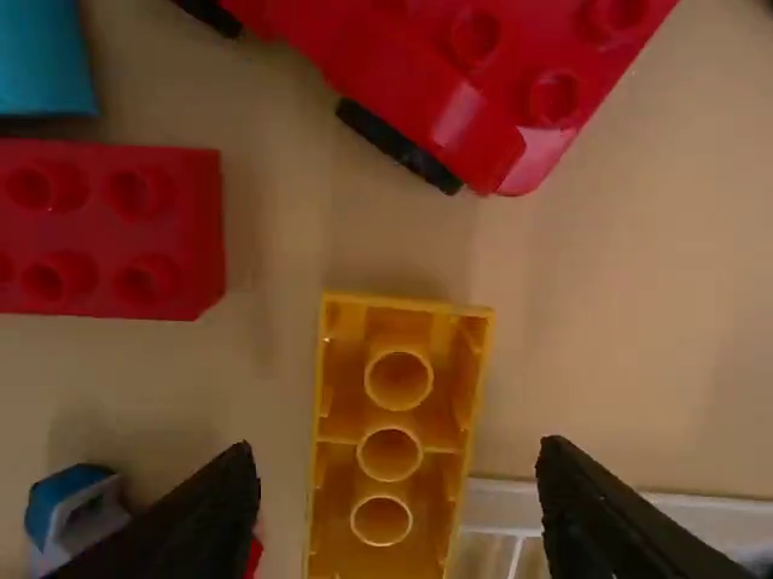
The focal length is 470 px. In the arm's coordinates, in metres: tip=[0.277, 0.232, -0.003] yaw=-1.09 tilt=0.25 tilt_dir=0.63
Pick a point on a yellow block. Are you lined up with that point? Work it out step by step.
Yellow block: at (389, 452)
Going straight down, the gripper lands at: (399, 461)
Error right in the picture ≈ -0.002 m
Error up in the picture ≈ 0.000 m
Picture right, in the arm's axes = (cos(yaw), sin(yaw)) = (cos(-1.09), sin(-1.09)) = (0.462, -0.887)
Picture up, in the arm's axes = (-sin(yaw), cos(yaw)) = (0.887, 0.462)
Move = error right × picture right + error up × picture up = -0.002 × (0.462, -0.887) + 0.000 × (0.887, 0.462) = (-0.001, 0.002) m
New position = tip + move = (0.277, 0.232) + (-0.001, 0.002) = (0.276, 0.234) m
Length of the move = √((-0.001)² + 0.002²) = 0.002 m
Lined up (within 0.02 m)? 0.002 < 0.02, so yes
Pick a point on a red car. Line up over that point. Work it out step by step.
Red car: at (483, 91)
Going straight down, the gripper lands at: (399, 461)
Error right in the picture ≈ 0.014 m
Error up in the picture ≈ 0.070 m
Picture right, in the arm's axes = (cos(yaw), sin(yaw)) = (cos(-1.09), sin(-1.09)) = (0.462, -0.887)
Picture up, in the arm's axes = (-sin(yaw), cos(yaw)) = (0.887, 0.462)
Move = error right × picture right + error up × picture up = 0.014 × (0.462, -0.887) + 0.070 × (0.887, 0.462) = (0.069, 0.020) m
New position = tip + move = (0.277, 0.232) + (0.069, 0.020) = (0.346, 0.252) m
Length of the move = √(0.069² + 0.020²) = 0.072 m
Lined up before the move (within 0.02 m)? 0.072 ≥ 0.02, so no
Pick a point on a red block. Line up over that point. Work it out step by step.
Red block: at (115, 230)
Going straight down, the gripper lands at: (399, 461)
Error right in the picture ≈ -0.053 m
Error up in the picture ≈ 0.047 m
Picture right, in the arm's axes = (cos(yaw), sin(yaw)) = (cos(-1.09), sin(-1.09)) = (0.462, -0.887)
Picture up, in the arm's axes = (-sin(yaw), cos(yaw)) = (0.887, 0.462)
Move = error right × picture right + error up × picture up = -0.053 × (0.462, -0.887) + 0.047 × (0.887, 0.462) = (0.017, 0.069) m
New position = tip + move = (0.277, 0.232) + (0.017, 0.069) = (0.294, 0.301) m
Length of the move = √(0.017² + 0.069²) = 0.071 m
Lined up before the move (within 0.02 m)? 0.071 ≥ 0.02, so no
